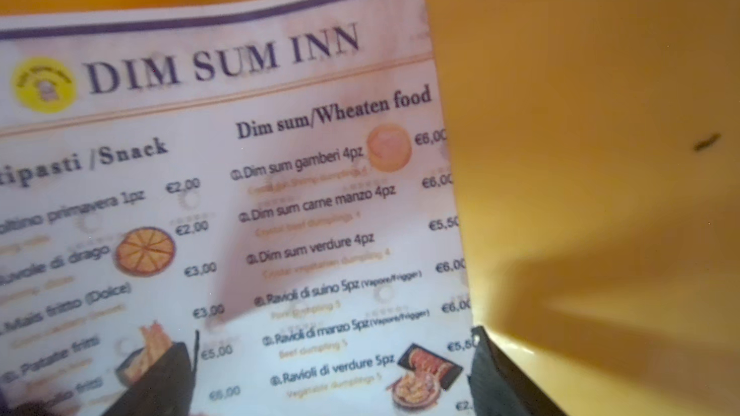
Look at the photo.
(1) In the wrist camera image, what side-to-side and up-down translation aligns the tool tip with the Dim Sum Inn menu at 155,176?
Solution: You'd go 0.05 meters to the left and 0.04 meters up.
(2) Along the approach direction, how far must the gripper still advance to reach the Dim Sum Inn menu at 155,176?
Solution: About 0.03 meters.
